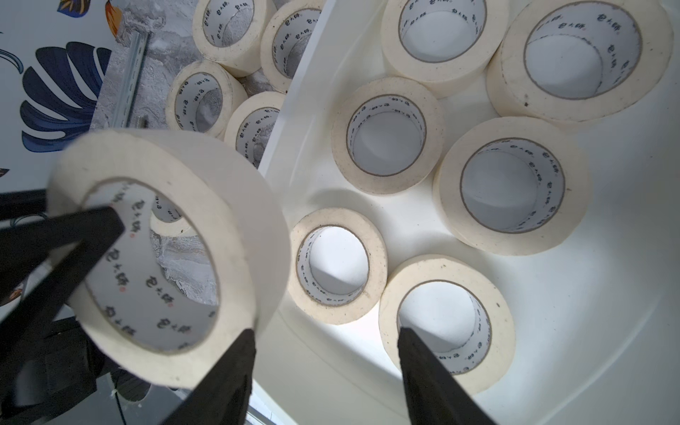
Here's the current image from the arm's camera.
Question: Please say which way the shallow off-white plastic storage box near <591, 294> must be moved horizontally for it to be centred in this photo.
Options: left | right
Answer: left

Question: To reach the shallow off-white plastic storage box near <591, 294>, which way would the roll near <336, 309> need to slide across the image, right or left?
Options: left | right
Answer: right

